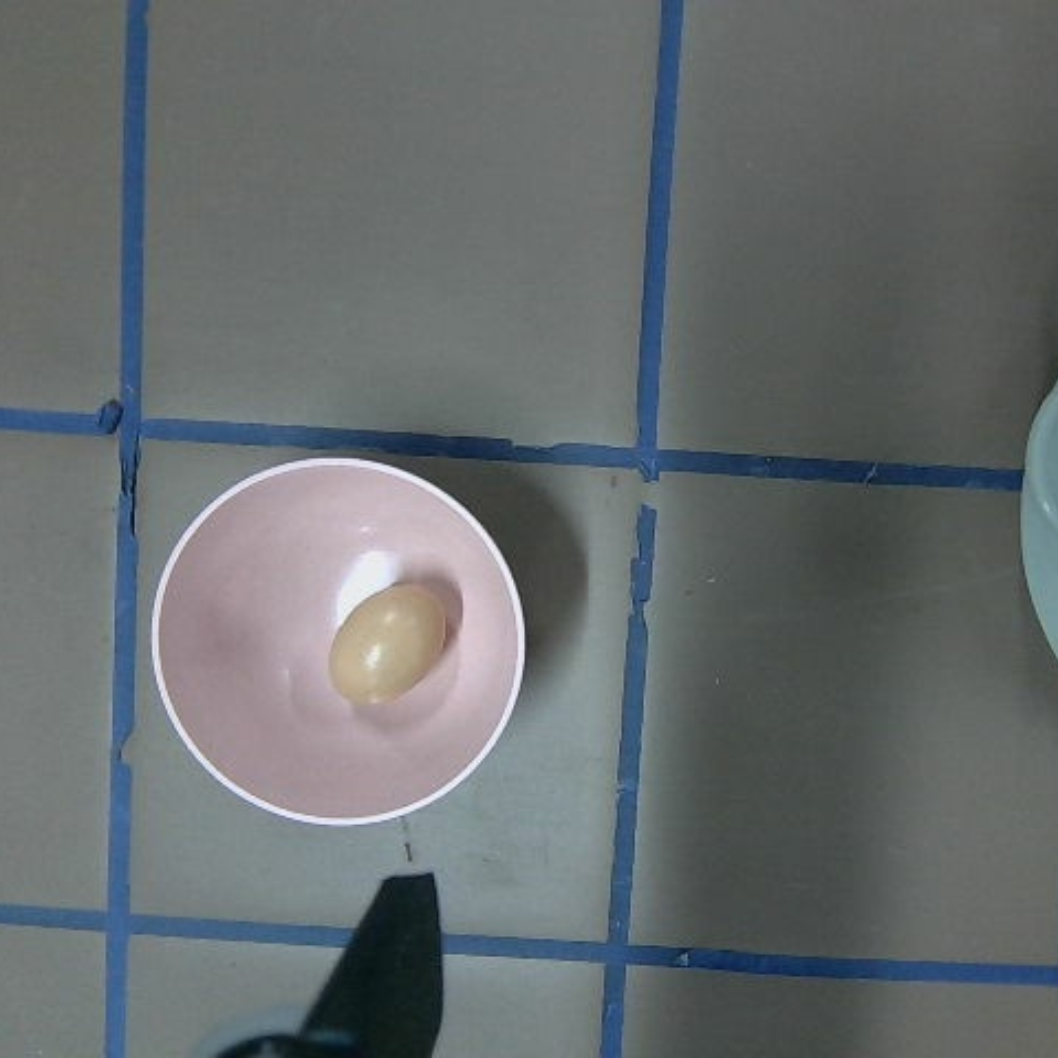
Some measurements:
When sorting by increasing size, is it an error if the egg at pixel (x=386, y=644) comes later than the pink bowl at pixel (x=303, y=538)?
=> yes
Which would need a smaller patch of clear table to be put down, the pink bowl at pixel (x=303, y=538) or the egg at pixel (x=386, y=644)?
=> the egg
